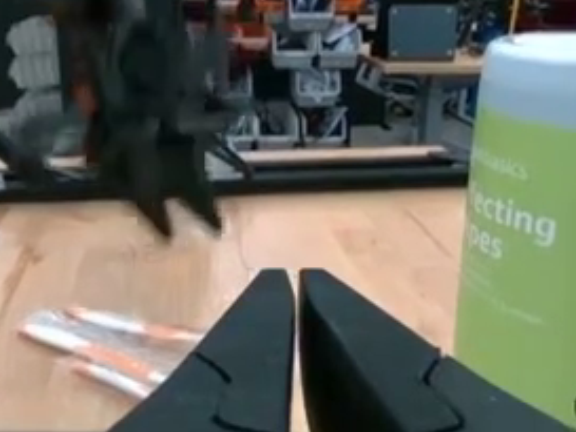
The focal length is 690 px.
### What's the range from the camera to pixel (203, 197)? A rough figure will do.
About 47 cm

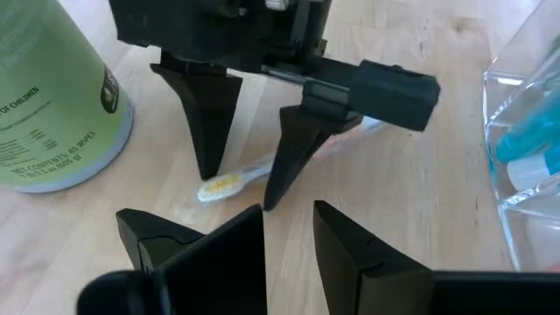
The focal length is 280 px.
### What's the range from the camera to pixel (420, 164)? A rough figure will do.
About 21 cm

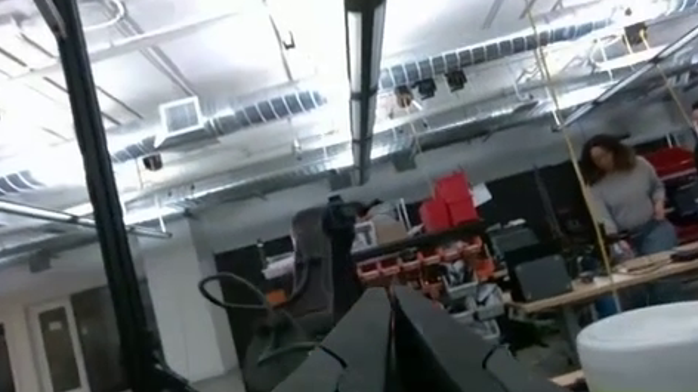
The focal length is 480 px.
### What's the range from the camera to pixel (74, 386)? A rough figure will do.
About 440 cm

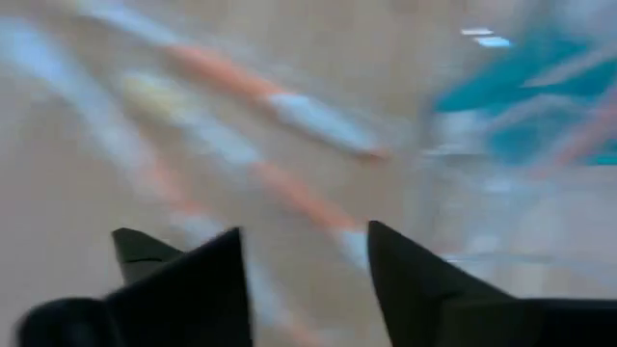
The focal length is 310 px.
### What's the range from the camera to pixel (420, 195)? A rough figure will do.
About 17 cm

